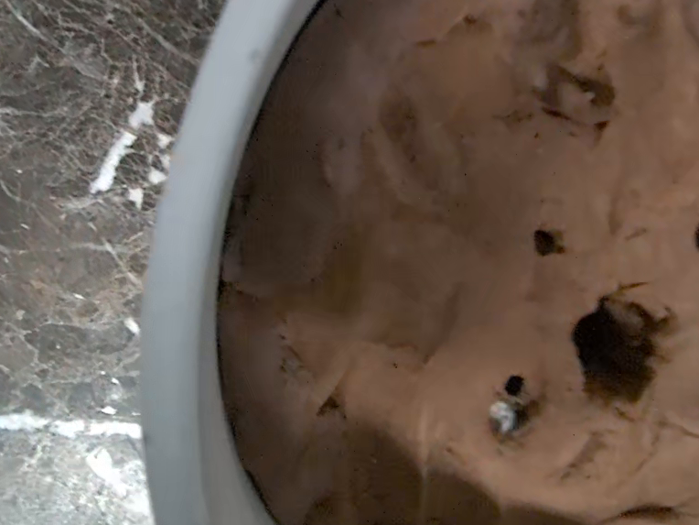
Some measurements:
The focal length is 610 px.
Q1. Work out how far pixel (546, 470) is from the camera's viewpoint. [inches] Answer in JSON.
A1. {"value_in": 5.3}

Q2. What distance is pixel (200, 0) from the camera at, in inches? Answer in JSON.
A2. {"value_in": 9.1}

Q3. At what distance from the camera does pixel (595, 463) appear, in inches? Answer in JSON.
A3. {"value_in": 5.3}

